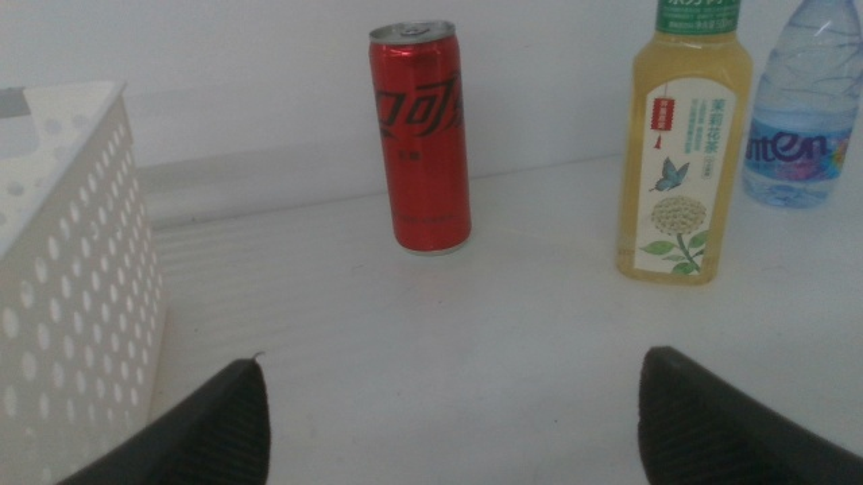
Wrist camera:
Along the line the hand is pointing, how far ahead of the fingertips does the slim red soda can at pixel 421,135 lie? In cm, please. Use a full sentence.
Projected onto the approach axis, the distance from the fingertips to the slim red soda can at pixel 421,135 comes to 27.0 cm.
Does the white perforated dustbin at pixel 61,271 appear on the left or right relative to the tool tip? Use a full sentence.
In this image, the white perforated dustbin at pixel 61,271 sits on the gripper's left.
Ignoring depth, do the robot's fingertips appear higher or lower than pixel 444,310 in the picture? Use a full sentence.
In the picture, the robot's fingertips appear lower than pixel 444,310.
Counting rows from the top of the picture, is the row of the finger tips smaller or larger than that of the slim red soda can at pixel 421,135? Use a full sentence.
The row number is larger for the finger tips.
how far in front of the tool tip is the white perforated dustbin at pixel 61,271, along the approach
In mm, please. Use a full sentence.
Only counting the approach direction, the white perforated dustbin at pixel 61,271 is forward of the fingertip plane by 106 mm.
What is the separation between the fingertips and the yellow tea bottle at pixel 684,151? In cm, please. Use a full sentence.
The Euclidean distance from the gripper fingertips to the yellow tea bottle at pixel 684,151 is 25.9 cm.
